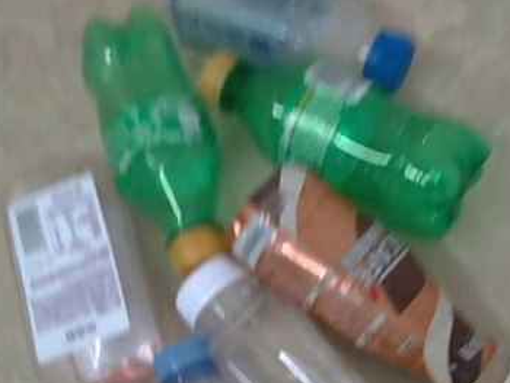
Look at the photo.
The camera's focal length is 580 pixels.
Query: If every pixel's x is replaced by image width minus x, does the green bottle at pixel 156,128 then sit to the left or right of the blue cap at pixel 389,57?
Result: right
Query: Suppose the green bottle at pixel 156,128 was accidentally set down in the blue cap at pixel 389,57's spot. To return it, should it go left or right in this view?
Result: left
